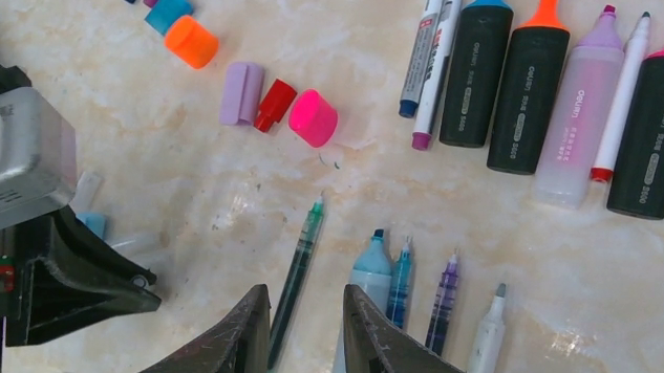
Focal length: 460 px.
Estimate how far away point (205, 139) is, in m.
0.32
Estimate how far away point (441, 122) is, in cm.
25.7
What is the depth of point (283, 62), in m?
0.30
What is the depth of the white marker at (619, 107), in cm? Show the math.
True size ≈ 8.6 cm
Edges: (599, 181), (646, 13)
Size in pixels = √((646 - 599)² + (181 - 13)²) = 174 px
Depth = focal length × true size / size in pixels = 460 × 8.6 / 174 = 22.7 cm
